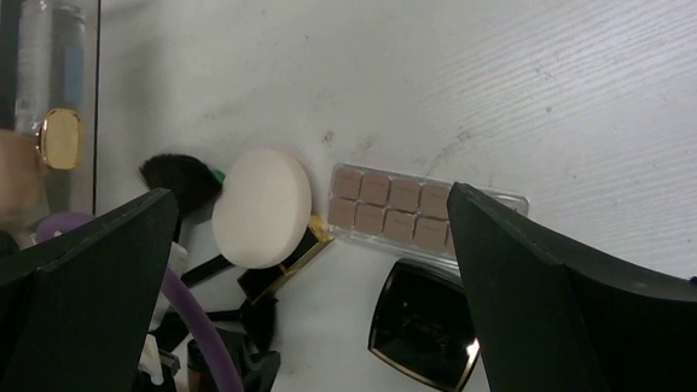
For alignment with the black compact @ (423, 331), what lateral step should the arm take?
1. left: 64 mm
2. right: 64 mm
2.

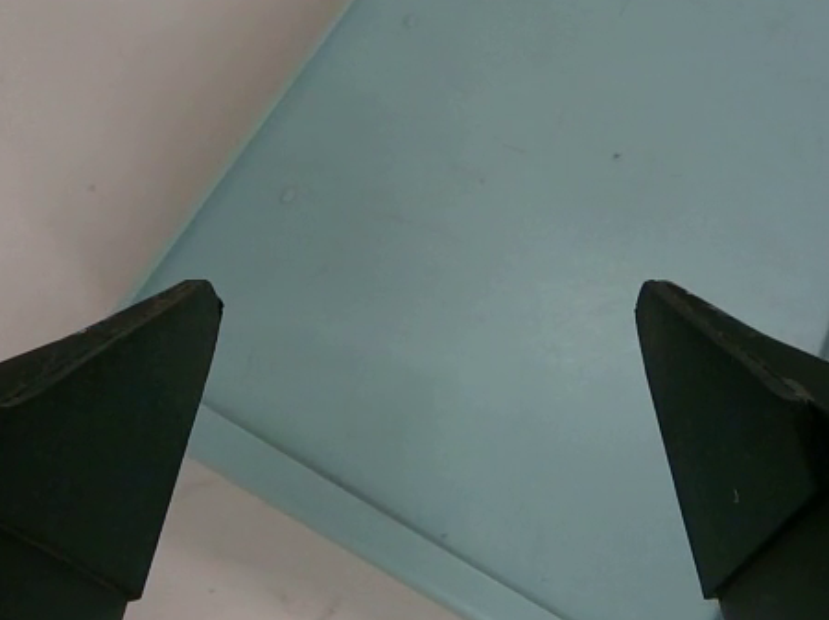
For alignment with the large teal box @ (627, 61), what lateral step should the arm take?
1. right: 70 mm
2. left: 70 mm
1.

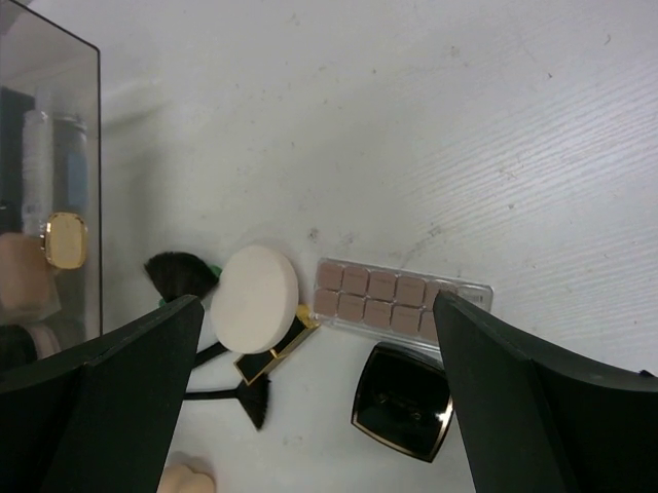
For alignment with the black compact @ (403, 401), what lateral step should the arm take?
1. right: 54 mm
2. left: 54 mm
1.

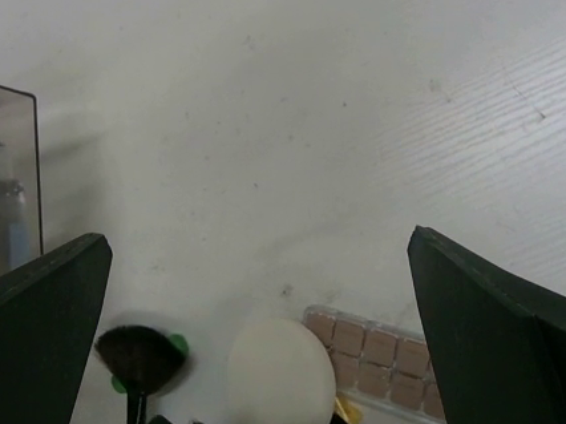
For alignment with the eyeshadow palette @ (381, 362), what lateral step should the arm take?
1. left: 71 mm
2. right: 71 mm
2.

